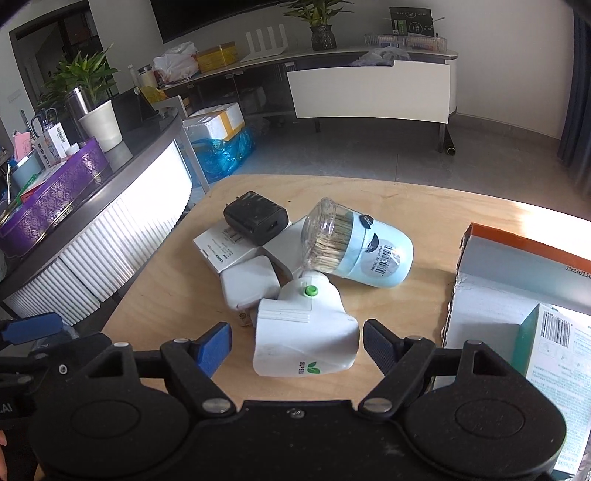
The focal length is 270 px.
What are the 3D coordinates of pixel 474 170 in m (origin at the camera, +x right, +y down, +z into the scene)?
(0.707, -0.358, 0.895)

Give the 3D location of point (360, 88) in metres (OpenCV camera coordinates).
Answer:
(0.223, -0.609, 0.832)

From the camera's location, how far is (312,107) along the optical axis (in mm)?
952

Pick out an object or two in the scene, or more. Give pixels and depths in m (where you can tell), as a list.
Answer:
- green button (311, 290): 0.156 m
- toothpick jar (354, 246): 0.165 m
- open cardboard box (517, 292): 0.161 m
- white box (221, 246): 0.226 m
- teal carton (554, 348)
- black charger (255, 217): 0.211 m

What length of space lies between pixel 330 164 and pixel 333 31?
72.3cm

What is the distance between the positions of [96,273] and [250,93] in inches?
46.19

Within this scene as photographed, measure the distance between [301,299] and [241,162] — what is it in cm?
118.0

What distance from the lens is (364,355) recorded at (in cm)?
16.9

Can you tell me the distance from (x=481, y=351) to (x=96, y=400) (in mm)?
115

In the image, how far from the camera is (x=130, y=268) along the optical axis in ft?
1.579

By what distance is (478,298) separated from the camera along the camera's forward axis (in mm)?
170

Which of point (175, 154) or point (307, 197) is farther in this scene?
point (175, 154)

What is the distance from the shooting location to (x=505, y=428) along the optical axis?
3.9 cm

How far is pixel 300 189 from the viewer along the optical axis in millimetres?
307

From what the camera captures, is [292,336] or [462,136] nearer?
[292,336]

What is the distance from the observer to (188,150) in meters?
0.607

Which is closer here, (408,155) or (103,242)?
(103,242)

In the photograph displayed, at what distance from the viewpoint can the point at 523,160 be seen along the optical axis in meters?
0.890
